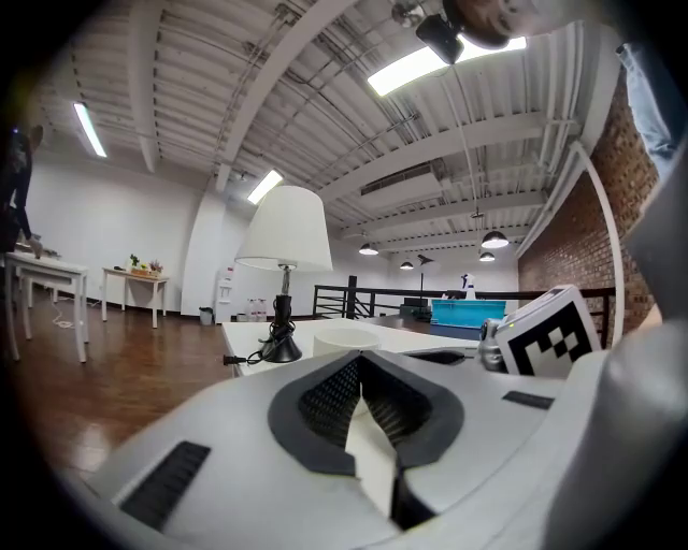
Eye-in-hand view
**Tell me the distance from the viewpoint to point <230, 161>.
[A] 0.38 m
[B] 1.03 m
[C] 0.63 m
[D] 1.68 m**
[D] 1.68 m

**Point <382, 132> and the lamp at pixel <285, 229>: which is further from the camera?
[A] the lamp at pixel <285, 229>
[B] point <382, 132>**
[B] point <382, 132>

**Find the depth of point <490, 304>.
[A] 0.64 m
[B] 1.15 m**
[A] 0.64 m

